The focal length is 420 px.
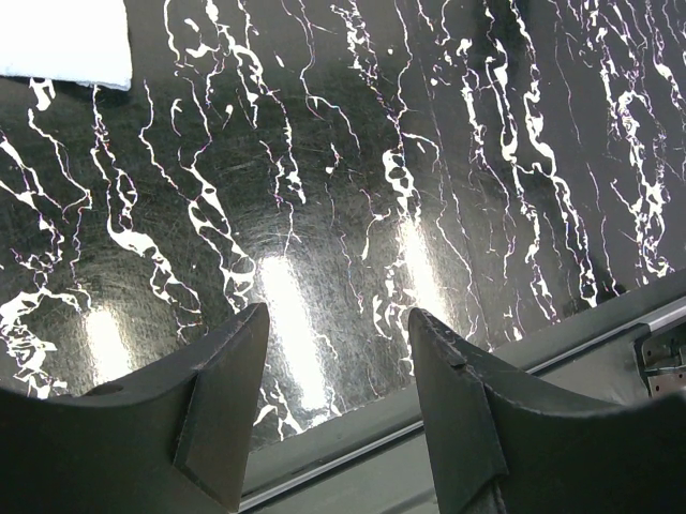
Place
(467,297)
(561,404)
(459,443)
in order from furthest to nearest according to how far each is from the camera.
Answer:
(467,297), (459,443), (561,404)

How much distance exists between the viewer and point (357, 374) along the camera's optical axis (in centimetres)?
34.6

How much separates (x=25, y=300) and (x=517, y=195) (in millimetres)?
415

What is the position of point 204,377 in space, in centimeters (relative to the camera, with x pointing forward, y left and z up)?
(8.2, 2.8, -2.3)

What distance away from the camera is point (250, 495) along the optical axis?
320 mm

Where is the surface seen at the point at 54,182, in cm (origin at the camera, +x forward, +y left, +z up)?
(27.8, 19.5, 5.3)

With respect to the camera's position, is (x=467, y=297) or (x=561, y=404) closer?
(x=561, y=404)

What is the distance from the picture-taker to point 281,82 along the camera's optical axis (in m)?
0.335

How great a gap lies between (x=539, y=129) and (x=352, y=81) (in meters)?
0.206

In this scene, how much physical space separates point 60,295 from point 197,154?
13.4cm

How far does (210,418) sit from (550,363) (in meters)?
0.413

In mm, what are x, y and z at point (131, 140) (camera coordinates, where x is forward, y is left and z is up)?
(296, 152, 86)

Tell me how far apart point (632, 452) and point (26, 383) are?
333 millimetres

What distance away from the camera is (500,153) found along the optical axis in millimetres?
406

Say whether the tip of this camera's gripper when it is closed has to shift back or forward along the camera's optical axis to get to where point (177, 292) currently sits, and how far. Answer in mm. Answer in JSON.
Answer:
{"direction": "forward", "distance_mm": 153}

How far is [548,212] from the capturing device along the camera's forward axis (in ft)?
1.390

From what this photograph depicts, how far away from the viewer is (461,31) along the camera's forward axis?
397mm

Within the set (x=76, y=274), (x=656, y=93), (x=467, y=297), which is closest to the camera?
(x=76, y=274)

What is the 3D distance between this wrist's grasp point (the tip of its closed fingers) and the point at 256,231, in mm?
191

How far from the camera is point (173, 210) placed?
30.3cm

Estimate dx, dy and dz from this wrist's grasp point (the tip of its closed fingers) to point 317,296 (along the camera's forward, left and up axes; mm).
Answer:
(188, 20, -9)

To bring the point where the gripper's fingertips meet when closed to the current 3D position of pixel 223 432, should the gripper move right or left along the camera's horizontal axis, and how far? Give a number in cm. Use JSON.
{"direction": "left", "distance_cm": 2.6}

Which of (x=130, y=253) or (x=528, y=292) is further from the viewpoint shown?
(x=528, y=292)

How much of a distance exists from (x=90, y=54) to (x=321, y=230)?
19.9 centimetres

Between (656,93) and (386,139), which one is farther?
(656,93)

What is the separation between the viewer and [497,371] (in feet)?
0.286

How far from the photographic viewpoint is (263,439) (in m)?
0.318
